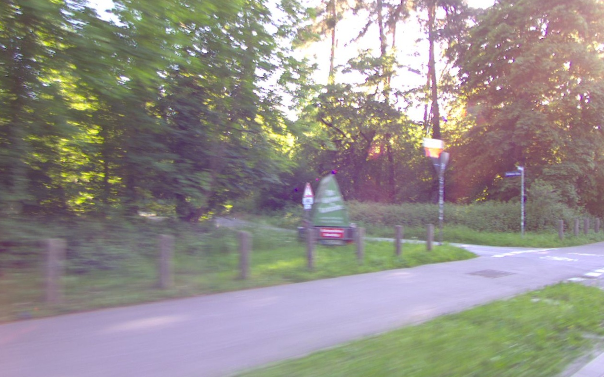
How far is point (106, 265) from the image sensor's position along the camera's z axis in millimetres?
7507

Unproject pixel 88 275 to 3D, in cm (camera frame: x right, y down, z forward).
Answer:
(-330, 129, 701)

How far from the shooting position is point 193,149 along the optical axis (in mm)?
18962

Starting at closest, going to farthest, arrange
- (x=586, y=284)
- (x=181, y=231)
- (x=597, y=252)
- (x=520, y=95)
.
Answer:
(x=586, y=284) < (x=181, y=231) < (x=597, y=252) < (x=520, y=95)

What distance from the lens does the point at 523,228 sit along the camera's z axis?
71.5ft

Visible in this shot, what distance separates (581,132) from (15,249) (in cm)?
2774

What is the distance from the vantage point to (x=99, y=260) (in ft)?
24.5

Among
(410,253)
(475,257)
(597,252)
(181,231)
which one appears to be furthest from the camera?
(597,252)

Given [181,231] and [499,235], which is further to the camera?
[499,235]

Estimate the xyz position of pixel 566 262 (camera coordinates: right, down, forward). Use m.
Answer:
(6.73, 1.86, 12.99)

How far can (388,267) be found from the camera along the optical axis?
10554 millimetres

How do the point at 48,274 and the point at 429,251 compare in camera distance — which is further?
the point at 429,251

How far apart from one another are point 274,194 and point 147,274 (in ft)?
80.3

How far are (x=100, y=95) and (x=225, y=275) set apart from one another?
679cm

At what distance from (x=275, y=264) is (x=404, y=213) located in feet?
52.1

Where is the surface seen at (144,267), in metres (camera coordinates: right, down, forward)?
(-2.66, 1.28, 7.74)

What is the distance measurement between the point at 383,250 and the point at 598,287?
4.48 meters

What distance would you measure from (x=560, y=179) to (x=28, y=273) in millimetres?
25758

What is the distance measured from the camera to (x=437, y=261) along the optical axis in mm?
11892

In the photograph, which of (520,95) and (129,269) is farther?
(520,95)

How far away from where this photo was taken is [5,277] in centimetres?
645

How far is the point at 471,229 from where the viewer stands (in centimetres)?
1996

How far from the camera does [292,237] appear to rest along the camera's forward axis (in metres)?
12.5
